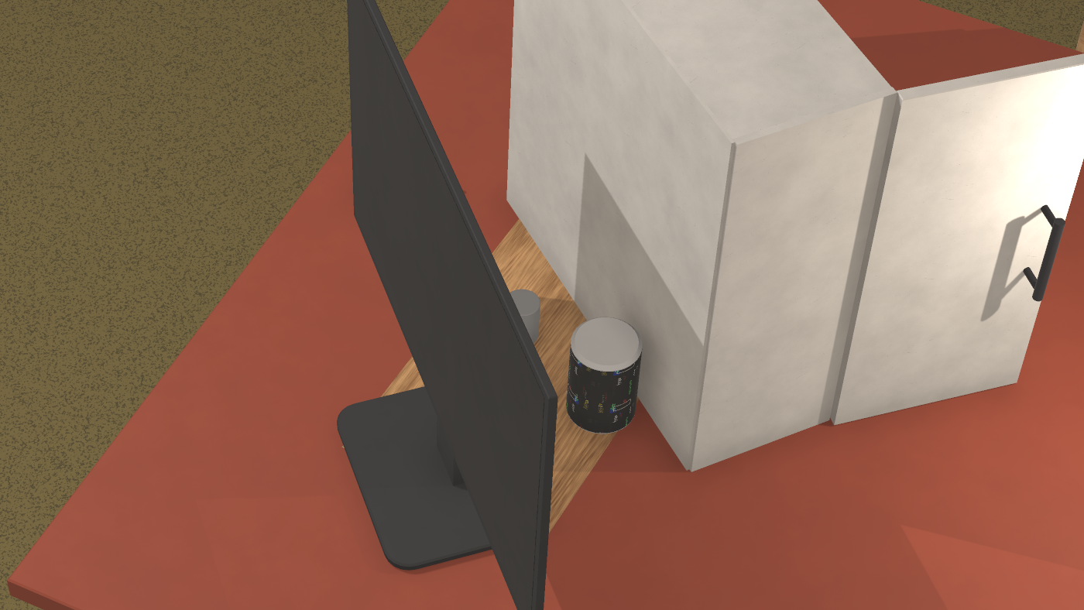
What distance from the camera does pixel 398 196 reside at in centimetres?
223.9

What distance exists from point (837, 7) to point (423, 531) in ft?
3.195

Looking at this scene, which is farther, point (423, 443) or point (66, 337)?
point (66, 337)

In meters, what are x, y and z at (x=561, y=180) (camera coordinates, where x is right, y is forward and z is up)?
(0.021, 2.465, 0.133)

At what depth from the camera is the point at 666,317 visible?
2.314 metres

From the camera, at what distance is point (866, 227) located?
2225 mm

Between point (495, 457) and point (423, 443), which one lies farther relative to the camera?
point (423, 443)

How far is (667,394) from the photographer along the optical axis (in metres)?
2.376

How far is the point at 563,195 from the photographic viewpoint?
8.119ft

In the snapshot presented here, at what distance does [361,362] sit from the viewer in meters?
2.476

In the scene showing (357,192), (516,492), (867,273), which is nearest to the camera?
(516,492)

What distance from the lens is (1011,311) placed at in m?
2.388

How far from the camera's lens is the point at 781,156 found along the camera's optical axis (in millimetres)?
2084

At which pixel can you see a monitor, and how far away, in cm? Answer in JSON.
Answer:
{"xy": [447, 348], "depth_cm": 218.0}

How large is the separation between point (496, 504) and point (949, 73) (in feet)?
3.277

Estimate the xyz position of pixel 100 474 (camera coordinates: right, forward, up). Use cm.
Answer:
(-45.4, 236.2, -17.5)

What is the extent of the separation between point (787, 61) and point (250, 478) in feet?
2.323

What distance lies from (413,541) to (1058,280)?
81.5cm
